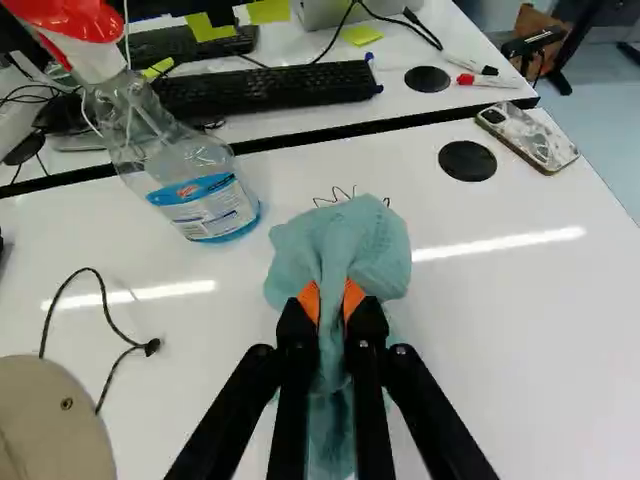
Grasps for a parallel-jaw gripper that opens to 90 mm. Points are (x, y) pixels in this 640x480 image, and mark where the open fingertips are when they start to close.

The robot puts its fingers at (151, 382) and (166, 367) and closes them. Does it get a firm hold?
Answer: No

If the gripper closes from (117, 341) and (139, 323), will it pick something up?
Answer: Yes

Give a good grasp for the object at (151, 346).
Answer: [[105, 333], [136, 297]]

